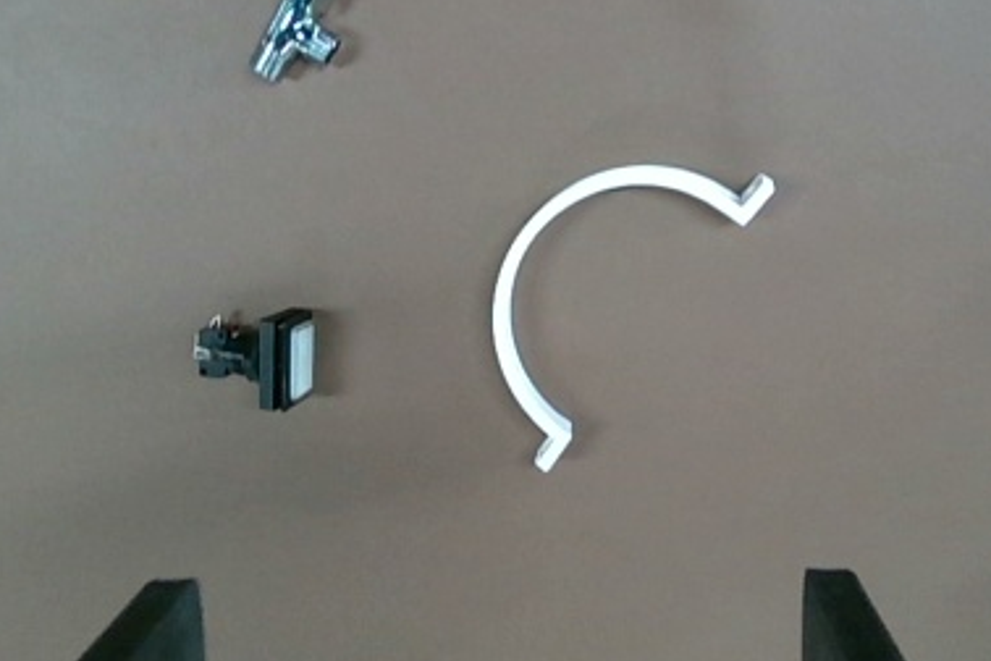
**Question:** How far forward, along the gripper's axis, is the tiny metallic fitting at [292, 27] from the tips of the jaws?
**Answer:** ~15.1 in.

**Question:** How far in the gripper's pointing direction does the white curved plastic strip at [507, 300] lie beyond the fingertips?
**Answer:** ~15.2 in.

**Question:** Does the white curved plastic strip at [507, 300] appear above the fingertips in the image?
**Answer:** Yes.

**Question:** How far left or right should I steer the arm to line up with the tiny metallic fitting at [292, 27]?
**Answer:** 5.4 in left.

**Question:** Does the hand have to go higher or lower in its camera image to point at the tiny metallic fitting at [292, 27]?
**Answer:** Up.

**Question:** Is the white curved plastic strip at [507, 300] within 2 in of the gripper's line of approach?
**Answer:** Yes.

